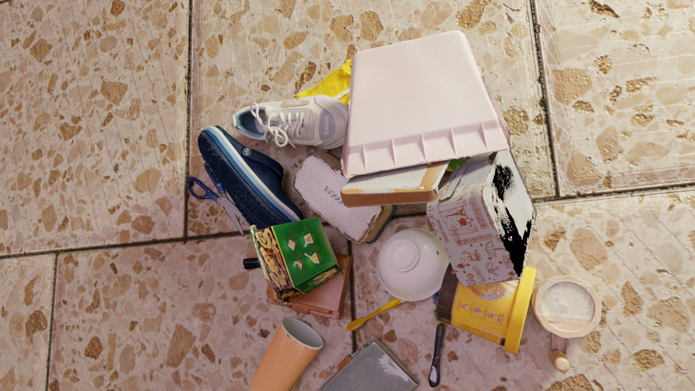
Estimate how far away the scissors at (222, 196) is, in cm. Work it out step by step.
Edges: (204, 162), (245, 220)
True span across the line of sight ≈ 13.5 cm
Apparent span = √((245 − 204)² + (220 − 162)²) = 71 px
Focal length ≈ 500 px
Distance = focal length × true span / apparent span = 500 × 13.5 / 71 = 95.1 cm
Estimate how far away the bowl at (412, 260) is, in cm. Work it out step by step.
Edges: (412, 228), (412, 301)
True span across the line of sight ≈ 11.3 cm
Apparent span = 301 − 228 = 73 px
Distance = focal length × true span / apparent span = 500 × 11.3 / 73 = 77.4 cm
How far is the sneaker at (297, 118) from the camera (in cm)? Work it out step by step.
Edges: (232, 116), (347, 122)
True span across the line of sight ≈ 19.5 cm
Apparent span = √((347 − 232)² + (122 − 116)²) = 115 px
Distance = focal length × true span / apparent span = 500 × 19.5 / 115 = 84.8 cm
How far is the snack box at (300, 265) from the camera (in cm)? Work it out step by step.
Edges: (253, 225), (286, 302)
True span across the line of sight ≈ 13.0 cm
Apparent span = √((286 − 253)² + (302 − 225)²) = 84 px
Distance = focal length × true span / apparent span = 500 × 13.0 / 84 = 77.4 cm
